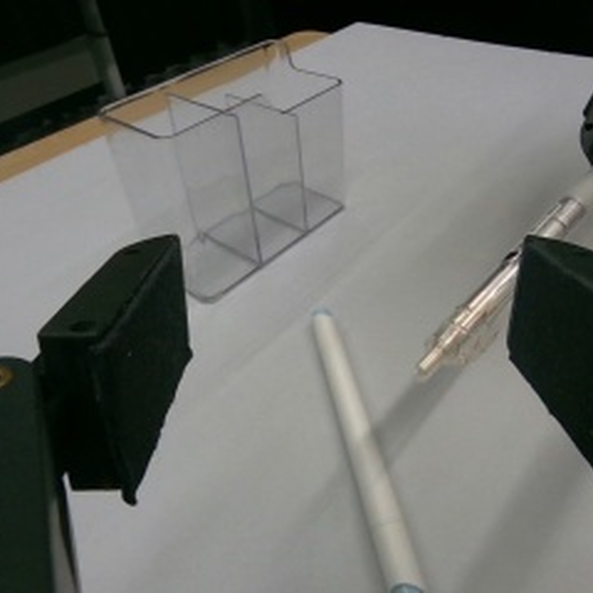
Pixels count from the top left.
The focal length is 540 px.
Treating the image as a 2D array with row 0 at the bottom, is the white stick at pixel (381, 510) in a lower-numbered row than the pen at pixel (465, 334)?
yes

Suppose the picture is rotated 270 degrees clockwise. Is the pen at pixel (465, 334) then in the top or bottom half?
top

A puck slides from the pen at pixel (465, 334) horizontally toward the left border of the image. Will it go over the image's central vertical line?
yes

